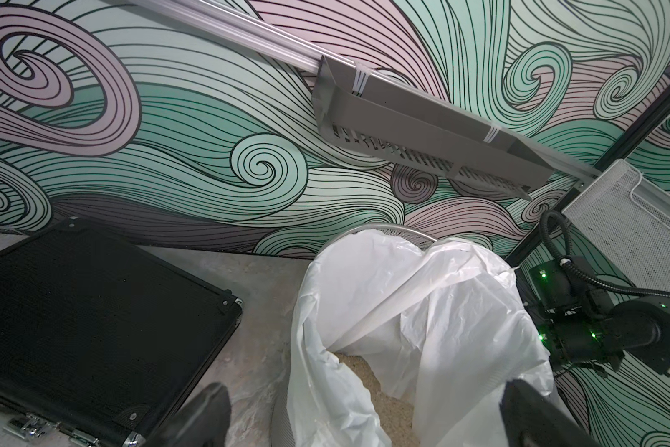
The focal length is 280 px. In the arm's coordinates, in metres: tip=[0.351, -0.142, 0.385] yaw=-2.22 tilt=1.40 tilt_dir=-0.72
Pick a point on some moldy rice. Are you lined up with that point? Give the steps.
Moldy rice: pixel (387, 407)
Going straight down, the gripper lands: below the picture
Offset right in the picture ~ 0.175 m
Offset up in the picture ~ 0.148 m
Picture right, in the arm's axes = (cos(yaw), sin(yaw)) = (cos(-2.22), sin(-2.22)) = (-0.605, -0.797)
Picture up, in the arm's axes = (-sin(yaw), cos(yaw)) = (0.797, -0.605)
Move = offset right * picture right + offset up * picture up = 0.175 * (-0.605, -0.797) + 0.148 * (0.797, -0.605) = (0.012, -0.229) m
Goal = tip + move = (0.351, -0.142) + (0.012, -0.229) = (0.363, -0.371) m
Distance to move = sqrt(0.012**2 + (-0.229)**2) = 0.229 m
Lined up (within 0.02 m)? 0.229 >= 0.02, so no
